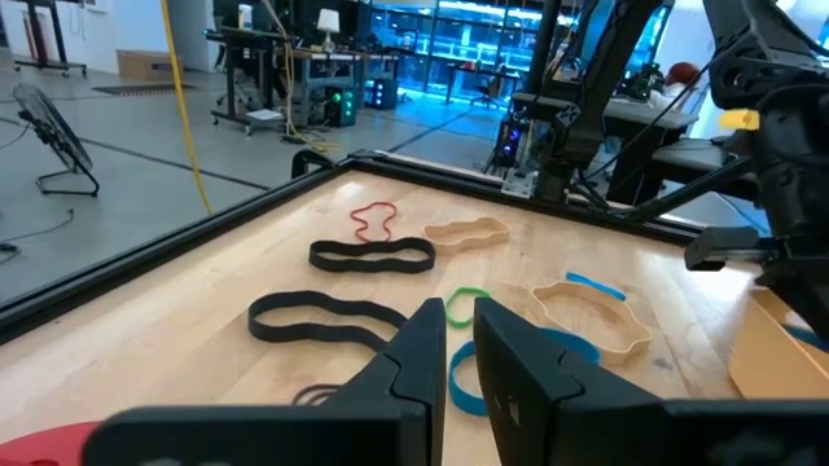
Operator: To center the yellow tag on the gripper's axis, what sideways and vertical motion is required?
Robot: Adjust 27.7 cm right and 2.9 cm up.
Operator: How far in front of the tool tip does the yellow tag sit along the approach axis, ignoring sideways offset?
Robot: Approx. 29.1 cm.
